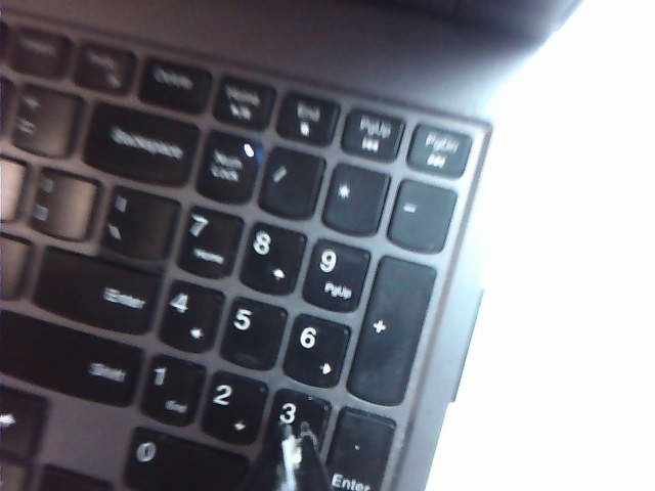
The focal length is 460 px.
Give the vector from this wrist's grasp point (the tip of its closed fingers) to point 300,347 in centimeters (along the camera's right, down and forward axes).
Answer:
(0.1, -1.2, 1.5)

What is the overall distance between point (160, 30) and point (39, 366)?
0.088 m

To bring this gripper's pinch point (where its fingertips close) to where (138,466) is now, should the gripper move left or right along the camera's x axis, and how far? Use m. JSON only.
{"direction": "left", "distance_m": 0.039}

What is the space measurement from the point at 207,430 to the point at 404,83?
0.095 meters

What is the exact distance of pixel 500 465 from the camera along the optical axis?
0.429 ft

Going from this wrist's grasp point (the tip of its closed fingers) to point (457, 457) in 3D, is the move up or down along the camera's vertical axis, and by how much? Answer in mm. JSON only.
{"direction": "down", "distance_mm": 23}

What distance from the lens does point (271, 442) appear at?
0.088 m

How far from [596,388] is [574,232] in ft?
0.142

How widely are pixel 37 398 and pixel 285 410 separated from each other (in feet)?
0.205

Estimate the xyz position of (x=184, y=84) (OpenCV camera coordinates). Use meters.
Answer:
(-0.036, -0.038, 0.112)

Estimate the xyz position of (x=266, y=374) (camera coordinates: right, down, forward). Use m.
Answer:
(-0.016, 0.032, 0.112)

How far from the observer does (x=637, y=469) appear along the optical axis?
0.128m

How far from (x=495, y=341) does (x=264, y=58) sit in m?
0.096

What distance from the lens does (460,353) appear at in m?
0.109

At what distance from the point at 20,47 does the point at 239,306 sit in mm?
84

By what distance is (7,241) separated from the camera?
0.116 meters

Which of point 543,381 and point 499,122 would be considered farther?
point 543,381

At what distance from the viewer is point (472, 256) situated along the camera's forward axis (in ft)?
0.354

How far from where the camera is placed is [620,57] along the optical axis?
0.126 meters

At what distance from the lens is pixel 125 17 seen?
0.112 meters

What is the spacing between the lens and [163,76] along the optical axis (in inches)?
4.41

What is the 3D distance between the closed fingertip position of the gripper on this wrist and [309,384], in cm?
1.6

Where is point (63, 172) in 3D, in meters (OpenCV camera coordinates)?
(-0.066, -0.018, 0.114)
